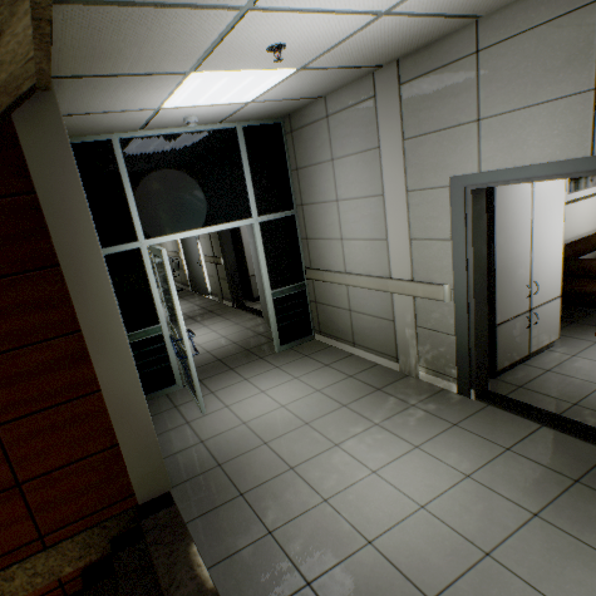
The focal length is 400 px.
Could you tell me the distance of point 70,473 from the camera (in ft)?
9.70

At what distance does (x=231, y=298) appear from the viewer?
362 inches

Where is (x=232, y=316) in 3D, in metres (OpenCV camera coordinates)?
(-1.43, 0.43, 8.51)

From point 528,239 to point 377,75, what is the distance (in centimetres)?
227

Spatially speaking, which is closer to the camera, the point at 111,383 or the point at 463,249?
the point at 111,383

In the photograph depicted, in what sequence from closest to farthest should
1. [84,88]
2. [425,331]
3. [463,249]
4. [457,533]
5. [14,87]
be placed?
[14,87] → [457,533] → [84,88] → [463,249] → [425,331]

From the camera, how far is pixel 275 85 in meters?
4.00

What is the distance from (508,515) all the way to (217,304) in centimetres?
795

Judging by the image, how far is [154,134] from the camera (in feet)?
15.8

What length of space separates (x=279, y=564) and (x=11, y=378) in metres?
2.25

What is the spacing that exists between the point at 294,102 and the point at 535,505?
179 inches

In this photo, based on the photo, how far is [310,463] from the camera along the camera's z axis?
352 centimetres

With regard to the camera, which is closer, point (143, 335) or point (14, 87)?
point (14, 87)

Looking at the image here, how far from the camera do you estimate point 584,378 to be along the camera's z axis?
4315mm

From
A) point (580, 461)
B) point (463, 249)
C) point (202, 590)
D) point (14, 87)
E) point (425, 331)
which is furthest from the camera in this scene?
point (425, 331)

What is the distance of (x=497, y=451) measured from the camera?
11.1 feet

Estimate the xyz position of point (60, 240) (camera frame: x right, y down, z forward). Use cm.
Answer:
(-167, -40, 272)

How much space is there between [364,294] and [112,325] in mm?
3200

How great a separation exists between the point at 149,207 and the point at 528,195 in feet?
13.7

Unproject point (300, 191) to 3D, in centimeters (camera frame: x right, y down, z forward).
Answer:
(1, -149, 582)

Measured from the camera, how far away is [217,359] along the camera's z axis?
20.5 ft

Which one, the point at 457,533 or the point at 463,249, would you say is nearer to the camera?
the point at 457,533

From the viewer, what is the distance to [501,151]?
3.39m
